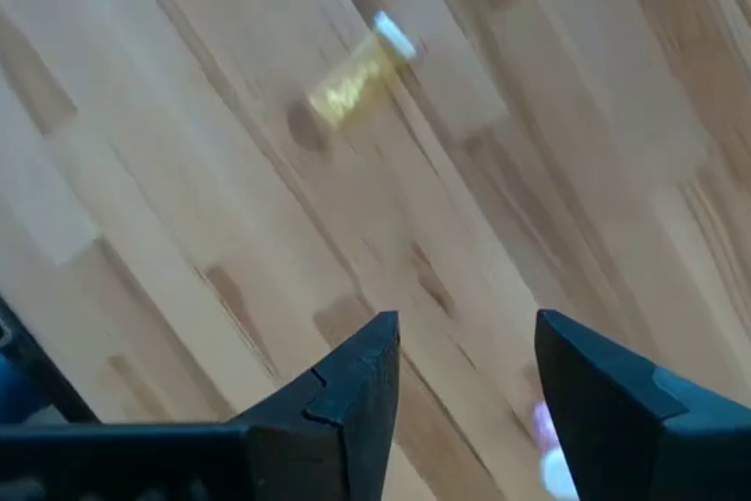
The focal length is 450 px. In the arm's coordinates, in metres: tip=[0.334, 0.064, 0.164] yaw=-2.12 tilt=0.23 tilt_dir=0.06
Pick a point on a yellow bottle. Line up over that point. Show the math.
Yellow bottle: pixel (353, 77)
Spot straight below the gripper: (485, 233)
Offset right in the picture ≈ -0.078 m
Offset up in the picture ≈ 0.092 m
Picture right, in the arm's axes = (cos(yaw), sin(yaw)) = (cos(-2.12), sin(-2.12)) = (-0.522, -0.853)
Picture up, in the arm's axes = (-sin(yaw), cos(yaw)) = (0.853, -0.522)
Move = offset right × picture right + offset up × picture up = -0.078 × (-0.522, -0.853) + 0.092 × (0.853, -0.522) = (0.119, 0.019) m
Goal = tip + move = (0.334, 0.064) + (0.119, 0.019) = (0.453, 0.083) m
Length of the move = √(0.119² + 0.019²) = 0.121 m
Lined up already (within 0.02 m)? 0.121 ≥ 0.02, so no
